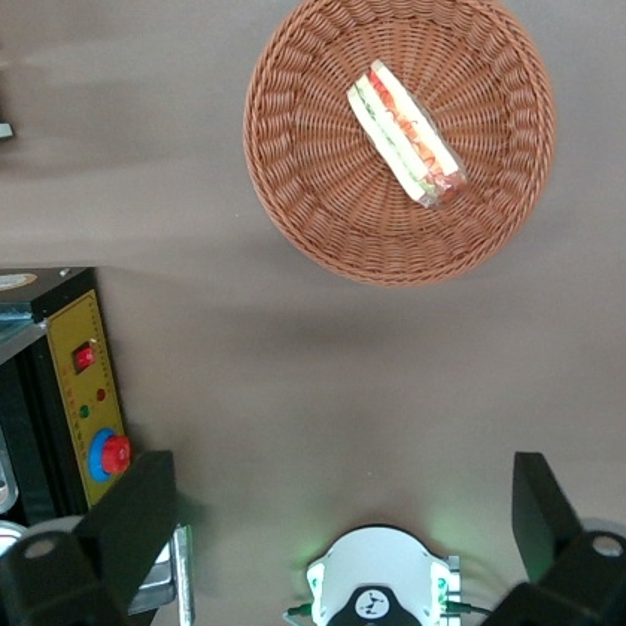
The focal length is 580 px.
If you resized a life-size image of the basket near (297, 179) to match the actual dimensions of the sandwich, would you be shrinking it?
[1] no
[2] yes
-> [2]
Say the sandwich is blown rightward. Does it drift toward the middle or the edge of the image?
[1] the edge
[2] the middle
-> [1]
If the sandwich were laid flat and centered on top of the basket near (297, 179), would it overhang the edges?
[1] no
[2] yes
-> [1]
